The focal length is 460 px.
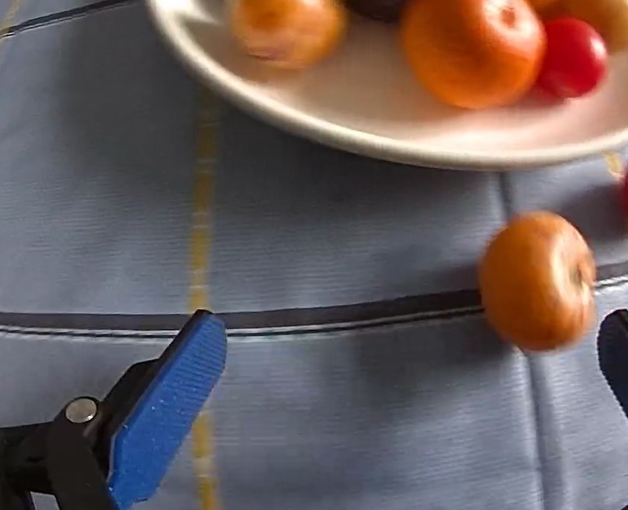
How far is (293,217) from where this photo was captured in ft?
0.51

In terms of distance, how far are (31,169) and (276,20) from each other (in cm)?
12.9

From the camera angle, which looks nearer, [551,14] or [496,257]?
[496,257]

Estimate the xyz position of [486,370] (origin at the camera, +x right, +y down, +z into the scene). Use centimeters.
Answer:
(5.2, 3.8, 13.2)

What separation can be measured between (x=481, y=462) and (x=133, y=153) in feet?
0.54

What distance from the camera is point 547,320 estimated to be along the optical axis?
0.11 meters

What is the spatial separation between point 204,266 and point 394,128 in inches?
3.11

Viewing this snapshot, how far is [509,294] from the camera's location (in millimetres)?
114

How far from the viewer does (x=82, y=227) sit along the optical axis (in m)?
0.16

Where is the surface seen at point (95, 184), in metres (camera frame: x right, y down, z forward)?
(-0.089, -0.024, 0.167)

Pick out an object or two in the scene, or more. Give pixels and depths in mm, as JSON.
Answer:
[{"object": "white oval plate", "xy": [343, 131], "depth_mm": 117}]

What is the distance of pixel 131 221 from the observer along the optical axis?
0.525 feet

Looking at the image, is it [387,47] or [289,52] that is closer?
[289,52]

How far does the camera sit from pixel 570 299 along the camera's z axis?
10.8 cm

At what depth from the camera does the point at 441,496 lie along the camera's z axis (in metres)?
0.12

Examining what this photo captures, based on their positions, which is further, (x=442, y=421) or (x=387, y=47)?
(x=387, y=47)

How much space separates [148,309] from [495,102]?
5.34 inches

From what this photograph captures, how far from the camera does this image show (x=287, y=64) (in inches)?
5.56
